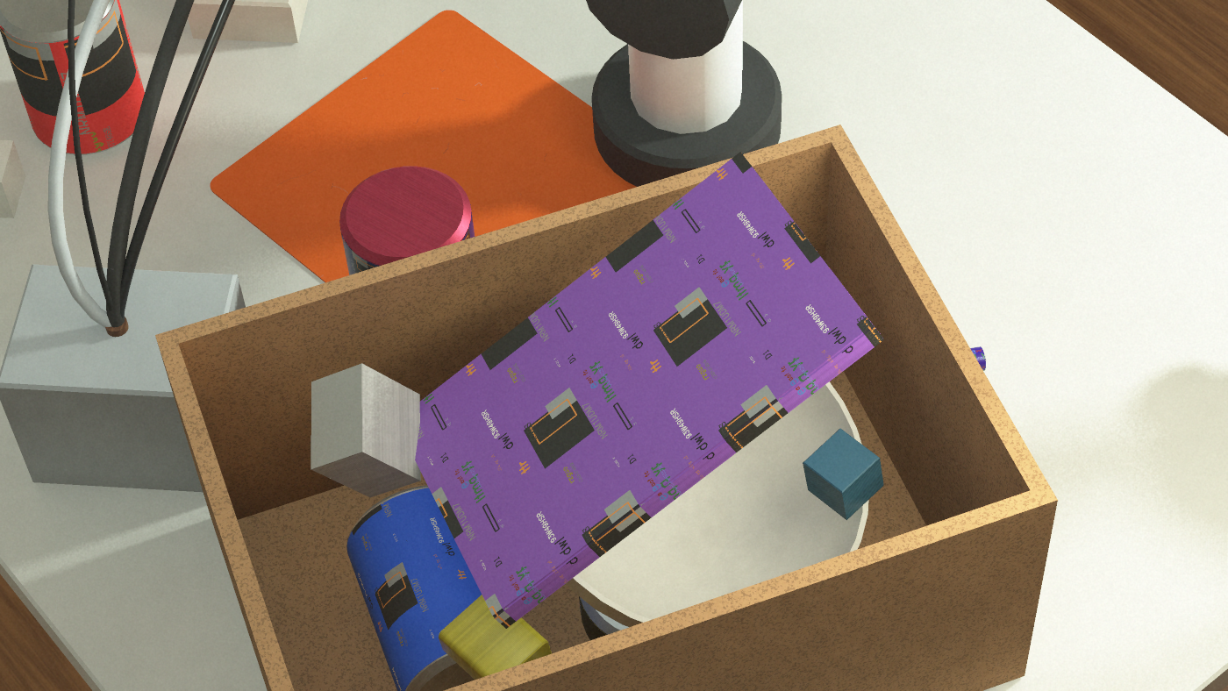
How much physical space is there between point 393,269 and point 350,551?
157 millimetres

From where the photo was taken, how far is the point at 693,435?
1.176 m

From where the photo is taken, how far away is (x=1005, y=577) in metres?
1.236

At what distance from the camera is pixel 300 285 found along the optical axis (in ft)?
4.957

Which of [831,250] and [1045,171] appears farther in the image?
[1045,171]

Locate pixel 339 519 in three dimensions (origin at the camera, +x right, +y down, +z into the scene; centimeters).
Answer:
(-15.4, 9.8, 140.3)

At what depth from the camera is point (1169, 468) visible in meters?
1.408

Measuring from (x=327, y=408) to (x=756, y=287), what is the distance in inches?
8.87

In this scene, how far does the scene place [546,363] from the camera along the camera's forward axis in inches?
49.39

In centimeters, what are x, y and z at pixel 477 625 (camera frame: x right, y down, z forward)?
(-6.8, 14.0, 124.8)

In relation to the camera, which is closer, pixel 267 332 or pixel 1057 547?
pixel 267 332

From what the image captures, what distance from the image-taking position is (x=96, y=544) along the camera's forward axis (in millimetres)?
1404

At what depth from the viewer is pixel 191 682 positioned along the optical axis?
1.349 m

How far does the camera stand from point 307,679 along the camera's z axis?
134.2 centimetres

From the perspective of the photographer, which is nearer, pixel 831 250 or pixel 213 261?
pixel 831 250

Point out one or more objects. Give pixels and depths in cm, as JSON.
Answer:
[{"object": "charger", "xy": [489, 642], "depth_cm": 124.2}]

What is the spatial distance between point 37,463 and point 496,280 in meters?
0.296

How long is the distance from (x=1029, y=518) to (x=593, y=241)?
283 mm
